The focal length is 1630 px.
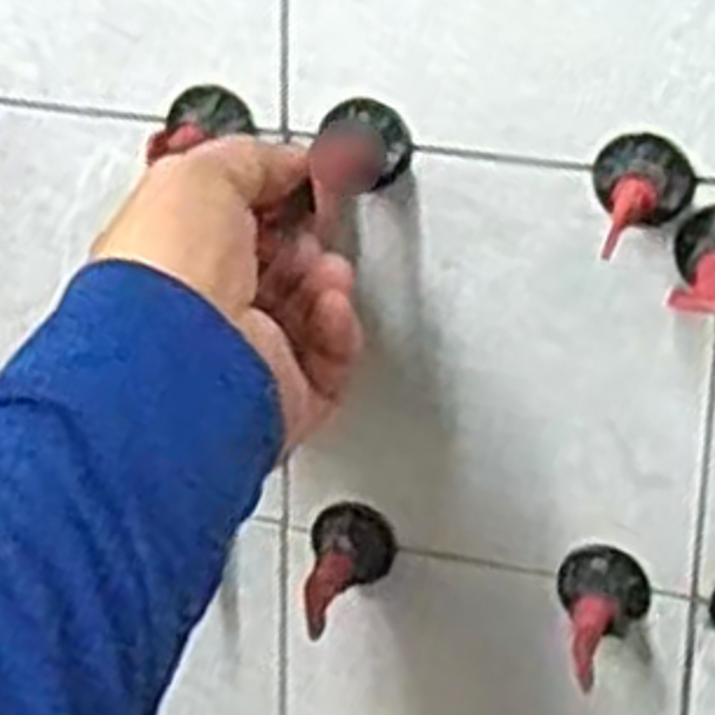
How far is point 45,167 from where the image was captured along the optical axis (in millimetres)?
592

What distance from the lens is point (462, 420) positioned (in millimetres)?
578

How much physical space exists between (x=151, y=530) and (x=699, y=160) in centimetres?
21.7

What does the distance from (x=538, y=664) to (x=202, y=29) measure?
25.7 cm

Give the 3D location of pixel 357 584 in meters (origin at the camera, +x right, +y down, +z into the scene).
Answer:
(0.000, 0.083, 0.615)

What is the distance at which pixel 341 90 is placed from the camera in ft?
1.776

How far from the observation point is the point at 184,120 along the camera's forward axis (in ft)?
1.804

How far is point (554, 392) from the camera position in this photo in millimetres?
564

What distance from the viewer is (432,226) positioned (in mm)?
552

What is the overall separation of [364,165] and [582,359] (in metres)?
0.100

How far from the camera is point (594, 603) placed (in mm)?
562

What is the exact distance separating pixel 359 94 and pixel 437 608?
0.637 feet

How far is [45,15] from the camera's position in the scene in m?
0.565

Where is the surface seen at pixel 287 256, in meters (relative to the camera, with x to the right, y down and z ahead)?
(-0.023, -0.033, 0.527)

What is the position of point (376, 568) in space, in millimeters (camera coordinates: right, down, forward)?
(7, 76, 611)

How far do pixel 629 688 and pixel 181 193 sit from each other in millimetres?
253

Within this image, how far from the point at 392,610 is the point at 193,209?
0.211 meters

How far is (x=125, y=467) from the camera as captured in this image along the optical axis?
0.405 m
